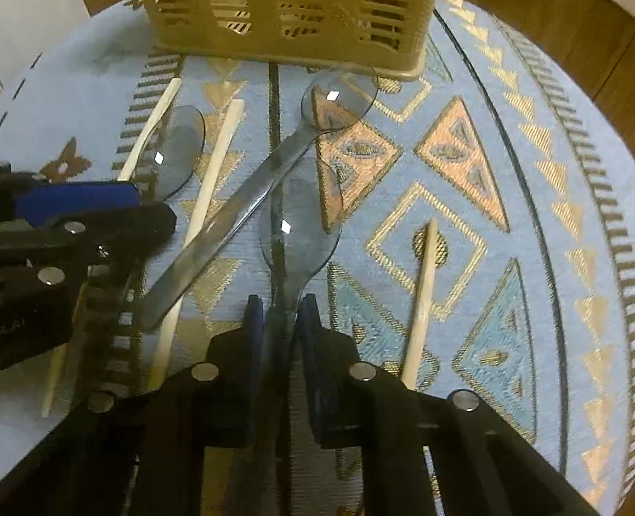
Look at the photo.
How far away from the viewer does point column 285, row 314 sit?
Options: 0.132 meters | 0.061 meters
0.132 meters

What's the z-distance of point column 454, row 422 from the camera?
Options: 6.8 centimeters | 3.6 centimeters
6.8 centimeters

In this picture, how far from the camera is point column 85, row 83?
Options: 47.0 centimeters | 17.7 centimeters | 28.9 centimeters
17.7 centimeters

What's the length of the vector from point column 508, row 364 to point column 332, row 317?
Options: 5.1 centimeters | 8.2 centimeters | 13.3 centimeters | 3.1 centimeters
8.2 centimeters

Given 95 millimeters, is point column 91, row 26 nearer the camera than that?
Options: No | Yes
No

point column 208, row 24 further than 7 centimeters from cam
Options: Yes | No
Yes

